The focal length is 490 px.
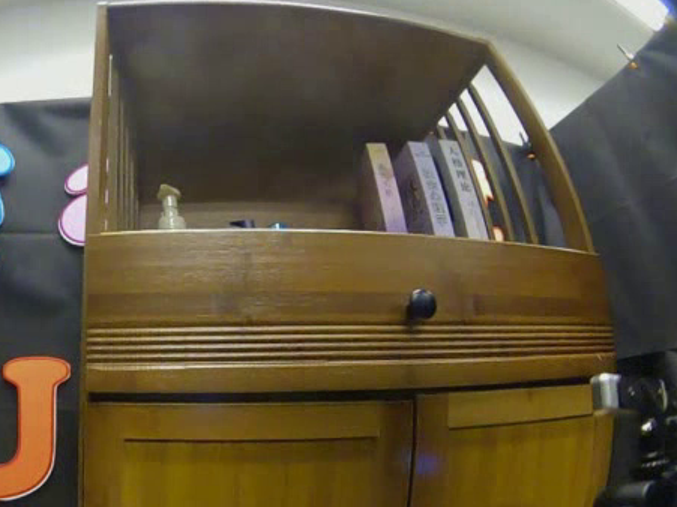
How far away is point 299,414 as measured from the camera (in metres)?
0.344

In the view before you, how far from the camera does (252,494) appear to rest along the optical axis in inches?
12.51

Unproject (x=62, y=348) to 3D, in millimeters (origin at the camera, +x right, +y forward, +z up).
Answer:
(-445, 670, -171)

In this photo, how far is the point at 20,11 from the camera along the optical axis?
1.378m

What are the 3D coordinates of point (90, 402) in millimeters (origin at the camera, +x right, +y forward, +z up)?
(-175, 295, -122)

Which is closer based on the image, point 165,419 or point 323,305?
point 165,419

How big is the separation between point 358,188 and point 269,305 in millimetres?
558

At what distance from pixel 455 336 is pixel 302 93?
1.775 feet

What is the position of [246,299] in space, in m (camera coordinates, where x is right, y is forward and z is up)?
(-0.070, 0.359, -0.040)

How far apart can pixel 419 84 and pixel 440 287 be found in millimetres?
522

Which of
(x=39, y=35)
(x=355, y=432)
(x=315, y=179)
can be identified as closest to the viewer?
(x=355, y=432)

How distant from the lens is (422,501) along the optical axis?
1.189ft

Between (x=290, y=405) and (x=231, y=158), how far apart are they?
0.633 metres

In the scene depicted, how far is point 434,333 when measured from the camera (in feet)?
1.315

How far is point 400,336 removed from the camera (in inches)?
15.22

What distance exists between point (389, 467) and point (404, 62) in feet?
2.179

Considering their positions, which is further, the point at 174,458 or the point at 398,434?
the point at 398,434

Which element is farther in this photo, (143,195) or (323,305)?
(143,195)

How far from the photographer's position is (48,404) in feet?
2.011

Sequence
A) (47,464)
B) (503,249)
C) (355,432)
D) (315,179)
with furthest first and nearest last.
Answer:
(315,179), (47,464), (503,249), (355,432)

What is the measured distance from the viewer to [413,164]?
0.767 metres

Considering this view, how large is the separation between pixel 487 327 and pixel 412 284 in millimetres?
84

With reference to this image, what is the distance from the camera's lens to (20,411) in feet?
1.940
